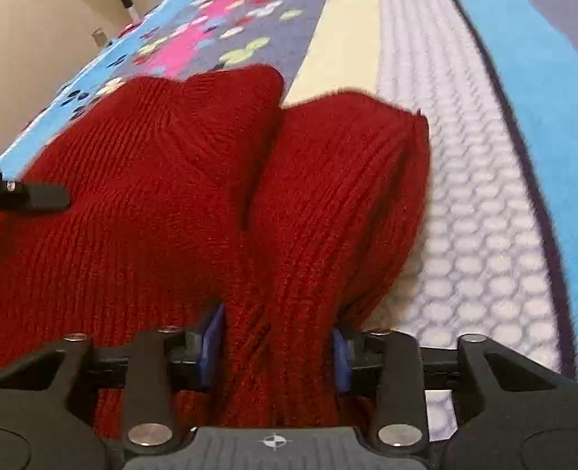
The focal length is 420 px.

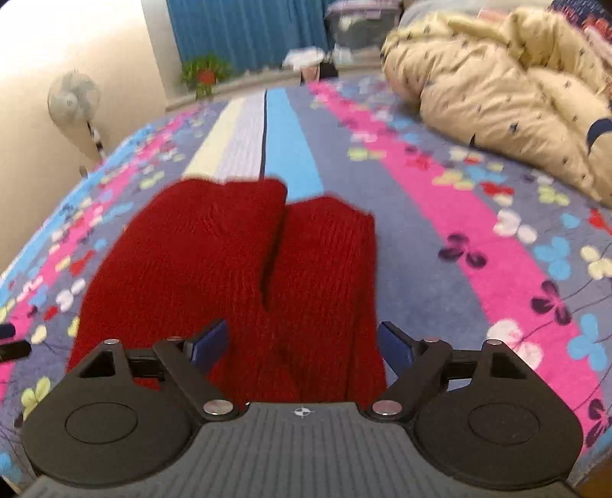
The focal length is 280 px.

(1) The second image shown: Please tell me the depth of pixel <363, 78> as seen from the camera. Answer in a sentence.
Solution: As far as I can tell, pixel <363, 78> is 1.366 m from the camera.
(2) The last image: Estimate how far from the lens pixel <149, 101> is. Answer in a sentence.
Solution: In camera coordinates, pixel <149, 101> has a depth of 1.736 m.
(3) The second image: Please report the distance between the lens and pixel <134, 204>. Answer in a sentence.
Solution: Pixel <134, 204> sits 0.560 m from the camera.
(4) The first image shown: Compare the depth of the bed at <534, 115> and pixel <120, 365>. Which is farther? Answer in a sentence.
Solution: Seen from the camera, of the bed at <534, 115> and pixel <120, 365> the further one is the bed at <534, 115>.
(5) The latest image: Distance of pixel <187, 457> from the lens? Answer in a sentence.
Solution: Pixel <187, 457> is at a depth of 0.040 m.
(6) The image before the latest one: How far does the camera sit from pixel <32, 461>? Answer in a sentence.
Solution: Pixel <32, 461> sits 0.046 m from the camera.
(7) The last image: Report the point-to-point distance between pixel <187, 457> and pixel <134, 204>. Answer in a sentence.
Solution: A straight line from pixel <187, 457> to pixel <134, 204> would be 0.648 m long.
